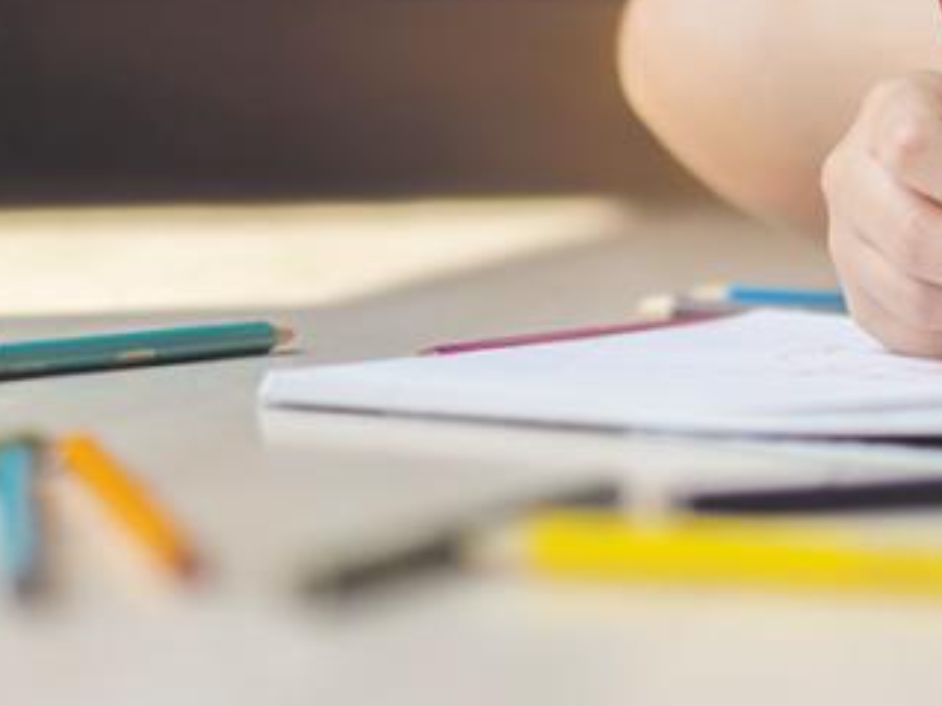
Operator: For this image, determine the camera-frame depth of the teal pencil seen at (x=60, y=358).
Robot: The distance between the camera and the teal pencil seen at (x=60, y=358) comes out to 0.682 m.
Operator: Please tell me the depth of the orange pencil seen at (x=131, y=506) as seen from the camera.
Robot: The estimated depth of the orange pencil seen at (x=131, y=506) from the camera is 0.505 m.
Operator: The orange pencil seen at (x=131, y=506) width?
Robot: The estimated width of the orange pencil seen at (x=131, y=506) is 0.007 m.
